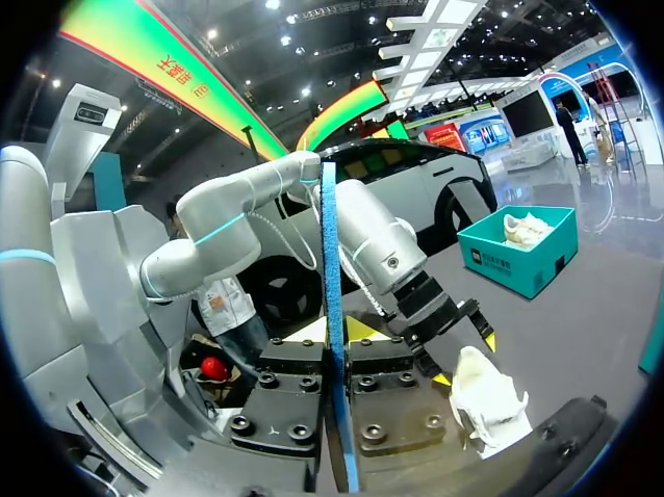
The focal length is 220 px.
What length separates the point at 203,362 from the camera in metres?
1.465

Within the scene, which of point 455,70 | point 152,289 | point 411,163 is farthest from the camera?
point 455,70

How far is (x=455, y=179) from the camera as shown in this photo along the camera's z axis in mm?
2513

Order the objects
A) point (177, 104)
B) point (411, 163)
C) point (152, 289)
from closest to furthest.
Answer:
1. point (152, 289)
2. point (411, 163)
3. point (177, 104)

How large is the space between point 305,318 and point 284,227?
4.104 feet

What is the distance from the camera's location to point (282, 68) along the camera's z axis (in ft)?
12.693

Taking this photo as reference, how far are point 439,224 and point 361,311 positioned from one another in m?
2.291

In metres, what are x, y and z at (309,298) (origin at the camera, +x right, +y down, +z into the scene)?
(-0.291, 0.658, 2.816)

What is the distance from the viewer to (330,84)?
196.70 inches

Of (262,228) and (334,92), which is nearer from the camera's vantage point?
(262,228)

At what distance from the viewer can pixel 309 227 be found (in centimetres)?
266.9

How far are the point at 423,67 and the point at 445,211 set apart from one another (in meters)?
5.750

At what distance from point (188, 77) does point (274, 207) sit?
4154mm

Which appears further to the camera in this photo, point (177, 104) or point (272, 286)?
point (177, 104)

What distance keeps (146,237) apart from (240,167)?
584.1 cm

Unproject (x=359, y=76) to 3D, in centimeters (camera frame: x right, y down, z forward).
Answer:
(79.7, -501.2, 496.8)

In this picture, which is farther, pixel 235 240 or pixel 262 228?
pixel 262 228

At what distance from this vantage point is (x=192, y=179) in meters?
5.034

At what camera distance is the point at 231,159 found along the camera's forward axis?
17.087ft

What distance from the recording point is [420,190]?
255.5 cm

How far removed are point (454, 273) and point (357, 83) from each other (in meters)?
6.725

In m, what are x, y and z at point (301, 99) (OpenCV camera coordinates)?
(-0.879, -4.179, 5.132)

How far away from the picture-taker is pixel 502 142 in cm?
501.8
